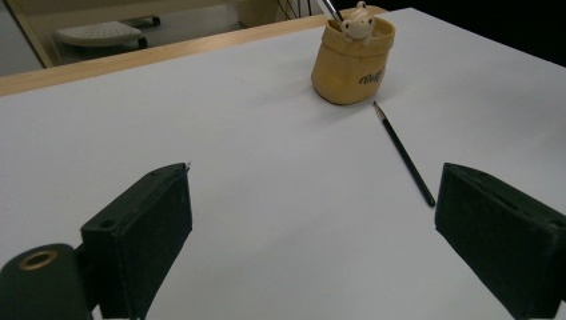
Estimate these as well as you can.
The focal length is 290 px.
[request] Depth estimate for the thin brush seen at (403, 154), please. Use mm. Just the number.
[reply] 279
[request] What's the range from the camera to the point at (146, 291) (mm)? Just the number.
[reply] 71
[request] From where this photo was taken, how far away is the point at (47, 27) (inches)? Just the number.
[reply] 43.9
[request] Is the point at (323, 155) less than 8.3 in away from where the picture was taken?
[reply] no
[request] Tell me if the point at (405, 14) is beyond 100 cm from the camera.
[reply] no
